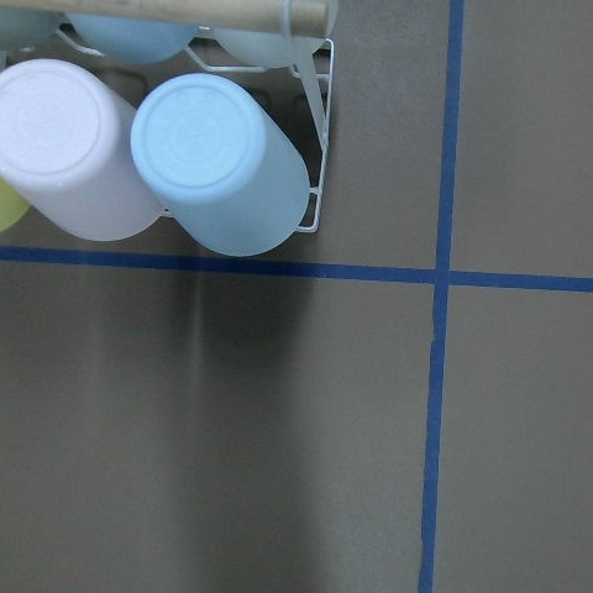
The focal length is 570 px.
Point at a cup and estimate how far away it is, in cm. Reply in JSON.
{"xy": [210, 153], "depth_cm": 23.5}
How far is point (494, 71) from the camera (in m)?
0.405
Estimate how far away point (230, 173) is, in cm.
23.5
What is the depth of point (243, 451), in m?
0.392
